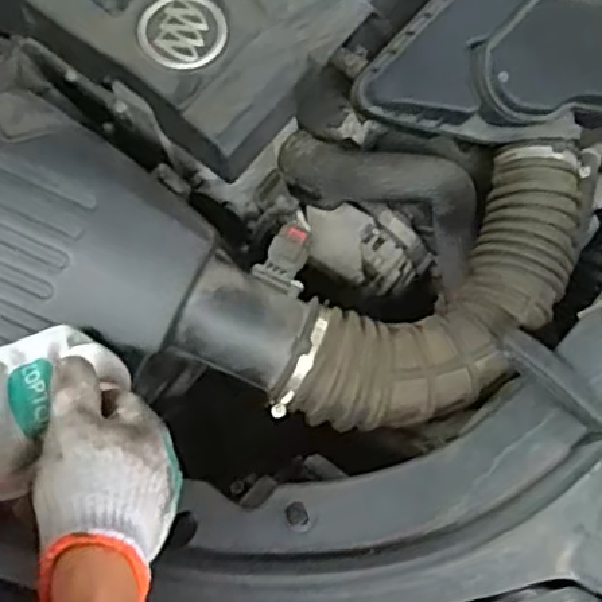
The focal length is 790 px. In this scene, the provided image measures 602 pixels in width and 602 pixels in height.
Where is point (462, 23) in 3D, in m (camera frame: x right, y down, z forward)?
(0.141, -0.239, 0.680)

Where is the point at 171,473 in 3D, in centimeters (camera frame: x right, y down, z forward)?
(-7.8, 10.6, 49.1)

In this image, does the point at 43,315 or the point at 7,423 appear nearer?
the point at 7,423

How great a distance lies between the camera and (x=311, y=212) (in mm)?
852

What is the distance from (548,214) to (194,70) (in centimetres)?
32.4

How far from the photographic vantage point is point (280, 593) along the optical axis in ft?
1.84

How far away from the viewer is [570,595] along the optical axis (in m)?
0.59

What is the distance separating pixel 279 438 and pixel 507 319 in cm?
30.7

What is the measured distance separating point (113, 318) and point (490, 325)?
302 millimetres

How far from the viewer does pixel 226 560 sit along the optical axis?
566 mm

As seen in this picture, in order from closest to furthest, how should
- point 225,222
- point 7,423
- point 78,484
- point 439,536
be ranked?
point 78,484 → point 7,423 → point 439,536 → point 225,222

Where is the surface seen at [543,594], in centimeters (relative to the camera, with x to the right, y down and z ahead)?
(18.6, 22.5, 59.0)

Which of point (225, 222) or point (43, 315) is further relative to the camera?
point (225, 222)

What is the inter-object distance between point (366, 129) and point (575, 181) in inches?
8.13

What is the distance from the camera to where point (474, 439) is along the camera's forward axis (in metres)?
0.61

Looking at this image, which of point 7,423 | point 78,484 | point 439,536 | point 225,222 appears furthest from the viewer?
point 225,222

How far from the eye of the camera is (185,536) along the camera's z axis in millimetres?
569

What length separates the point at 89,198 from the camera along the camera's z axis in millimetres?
623

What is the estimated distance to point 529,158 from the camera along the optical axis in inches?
27.26

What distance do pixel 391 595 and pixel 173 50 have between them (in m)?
0.47

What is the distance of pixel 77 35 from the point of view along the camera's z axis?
2.216ft

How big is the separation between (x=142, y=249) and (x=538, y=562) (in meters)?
0.39
